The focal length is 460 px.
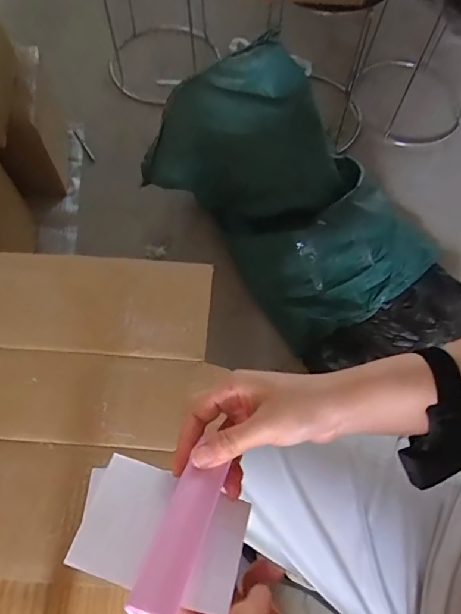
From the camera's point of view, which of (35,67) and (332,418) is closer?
(332,418)

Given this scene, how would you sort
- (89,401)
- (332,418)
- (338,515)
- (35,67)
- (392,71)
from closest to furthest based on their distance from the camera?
(332,418), (338,515), (89,401), (35,67), (392,71)

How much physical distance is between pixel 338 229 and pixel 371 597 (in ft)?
2.495

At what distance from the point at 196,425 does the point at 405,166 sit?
121.2 centimetres

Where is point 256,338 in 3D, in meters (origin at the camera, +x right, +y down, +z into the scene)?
(0.059, 0.071, 1.050)

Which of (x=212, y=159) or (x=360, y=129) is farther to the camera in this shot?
(x=360, y=129)

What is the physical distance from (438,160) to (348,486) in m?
1.129

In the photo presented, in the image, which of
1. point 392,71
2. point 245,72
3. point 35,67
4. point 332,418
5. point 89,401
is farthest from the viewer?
point 392,71

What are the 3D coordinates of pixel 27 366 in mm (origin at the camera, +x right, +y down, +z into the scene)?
(-239, 70, 544)

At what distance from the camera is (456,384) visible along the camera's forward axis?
35.1 centimetres

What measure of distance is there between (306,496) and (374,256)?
711 mm

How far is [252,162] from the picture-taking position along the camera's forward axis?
1.058 m

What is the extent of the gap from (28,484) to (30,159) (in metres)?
0.859

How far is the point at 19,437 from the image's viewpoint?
0.509 metres

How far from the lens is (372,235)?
1.061 metres

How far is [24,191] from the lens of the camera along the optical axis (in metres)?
1.121

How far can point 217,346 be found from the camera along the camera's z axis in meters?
1.024

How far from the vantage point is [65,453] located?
0.502 metres

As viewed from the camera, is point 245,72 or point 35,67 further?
point 35,67

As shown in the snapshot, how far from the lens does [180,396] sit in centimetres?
52.5

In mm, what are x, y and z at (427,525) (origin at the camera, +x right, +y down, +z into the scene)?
(190, 210, 445)

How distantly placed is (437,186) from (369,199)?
440 millimetres

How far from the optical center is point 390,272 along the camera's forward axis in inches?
42.80
